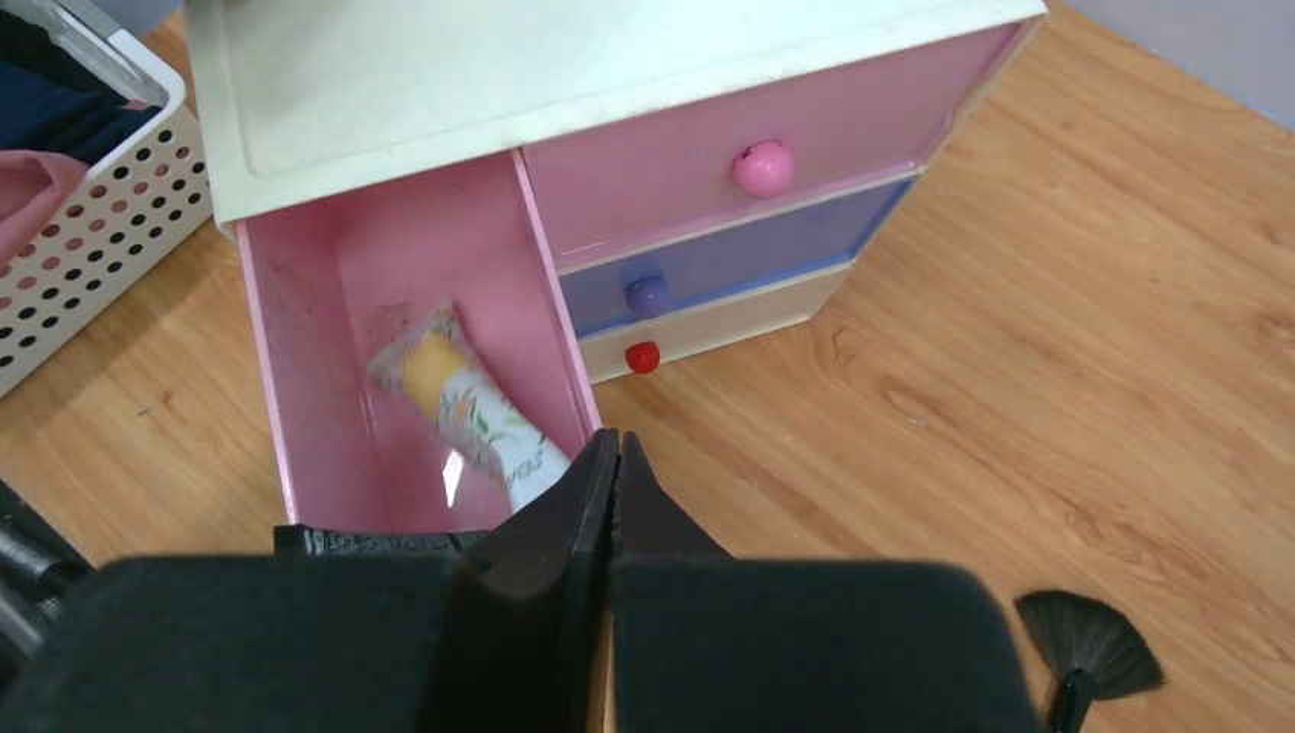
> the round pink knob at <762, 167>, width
About 0.8 inches.
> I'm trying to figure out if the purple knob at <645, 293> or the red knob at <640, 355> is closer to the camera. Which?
The purple knob, by the look of it.
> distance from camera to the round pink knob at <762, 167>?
Estimated at 8.1 inches.
